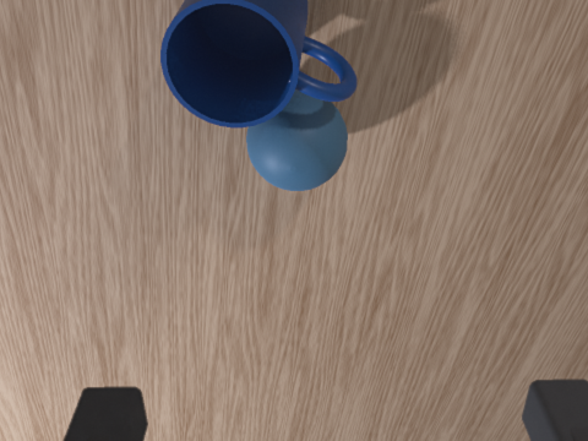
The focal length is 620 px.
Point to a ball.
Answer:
(299, 143)

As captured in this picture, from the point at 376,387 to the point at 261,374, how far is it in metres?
0.116

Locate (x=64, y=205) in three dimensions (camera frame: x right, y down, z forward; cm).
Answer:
(-18.5, -1.2, 50.0)

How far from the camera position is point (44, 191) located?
493mm

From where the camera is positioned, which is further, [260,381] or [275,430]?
[275,430]

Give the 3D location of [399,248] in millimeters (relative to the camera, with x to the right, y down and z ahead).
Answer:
(86, 22, 502)

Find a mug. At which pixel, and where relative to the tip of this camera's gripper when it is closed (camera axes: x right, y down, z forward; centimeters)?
(245, 60), offset (-3.9, -13.6, 29.7)

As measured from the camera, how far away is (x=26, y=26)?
0.407 meters

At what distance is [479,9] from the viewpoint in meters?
0.378

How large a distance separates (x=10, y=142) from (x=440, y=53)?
0.318 metres

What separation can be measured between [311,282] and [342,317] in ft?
0.168

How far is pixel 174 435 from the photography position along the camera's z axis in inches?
27.49

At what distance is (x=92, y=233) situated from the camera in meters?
0.517

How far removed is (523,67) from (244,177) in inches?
8.27

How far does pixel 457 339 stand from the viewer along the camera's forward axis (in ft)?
1.854

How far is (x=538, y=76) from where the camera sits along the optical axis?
1.318ft

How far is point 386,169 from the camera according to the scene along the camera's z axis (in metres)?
0.456

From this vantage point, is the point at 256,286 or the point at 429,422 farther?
the point at 429,422
